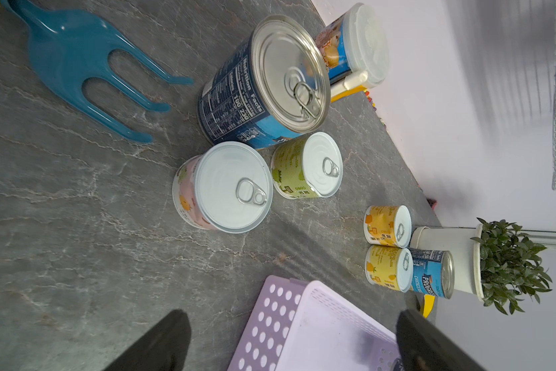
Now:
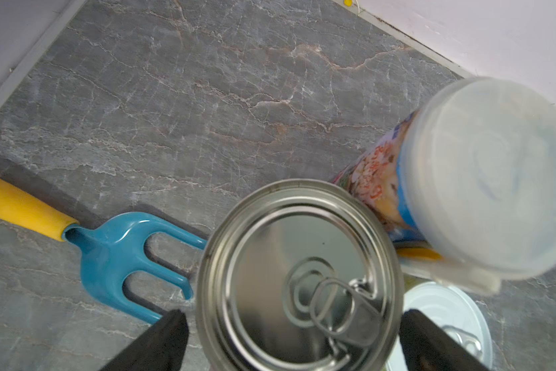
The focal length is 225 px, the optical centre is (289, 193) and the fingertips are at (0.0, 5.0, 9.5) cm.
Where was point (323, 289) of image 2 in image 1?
[300, 86]
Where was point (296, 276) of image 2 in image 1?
[289, 75]
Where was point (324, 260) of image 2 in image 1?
[301, 73]
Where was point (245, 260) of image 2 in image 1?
[267, 52]
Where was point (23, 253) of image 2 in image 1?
out of view
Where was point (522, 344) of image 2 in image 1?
[345, 201]
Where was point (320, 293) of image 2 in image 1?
[299, 88]
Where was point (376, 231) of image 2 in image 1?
[323, 66]
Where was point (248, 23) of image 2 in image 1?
out of view
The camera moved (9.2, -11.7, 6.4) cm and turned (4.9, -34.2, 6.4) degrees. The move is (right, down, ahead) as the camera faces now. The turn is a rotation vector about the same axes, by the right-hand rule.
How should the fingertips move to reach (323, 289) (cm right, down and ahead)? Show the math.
Same point in image 1: (300, 86)
Lens distortion: small, but non-square pixels can throw off triangulation
Depth by eye ≈ 9.7 cm
Right of the camera ≈ 1.5 cm
Down from the camera ≈ 3.8 cm
Offset = (right, down, depth) − fingertips = (1.5, 3.8, 9.7) − (0.0, 5.0, 9.5) = (1.5, -1.2, 0.2) cm
If I closed now, would that point be between the fingertips? maybe
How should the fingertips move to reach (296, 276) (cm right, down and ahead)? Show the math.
Same point in image 1: (289, 75)
Lens distortion: small, but non-square pixels can throw off triangulation
Depth by eye ≈ 9.6 cm
Right of the camera ≈ 0.3 cm
Down from the camera ≈ 3.3 cm
Offset = (right, down, depth) − fingertips = (0.3, 3.3, 9.6) − (0.0, 5.0, 9.5) = (0.3, -1.7, 0.1) cm
If I closed now, would that point be between the fingertips? maybe
